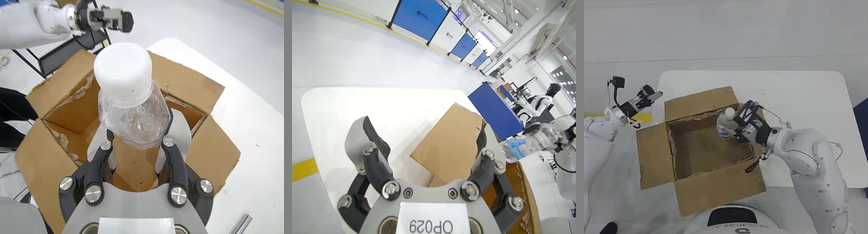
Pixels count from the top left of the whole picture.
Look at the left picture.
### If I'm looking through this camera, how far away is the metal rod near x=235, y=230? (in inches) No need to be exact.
roughly 10 inches

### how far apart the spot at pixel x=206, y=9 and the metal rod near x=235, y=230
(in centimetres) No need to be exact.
roughly 251 centimetres

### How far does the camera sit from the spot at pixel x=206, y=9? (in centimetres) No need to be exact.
roughly 167 centimetres

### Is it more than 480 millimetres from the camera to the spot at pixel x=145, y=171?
no

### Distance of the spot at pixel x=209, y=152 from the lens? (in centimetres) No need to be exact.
roughly 21 centimetres

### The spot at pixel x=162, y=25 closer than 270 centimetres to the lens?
yes

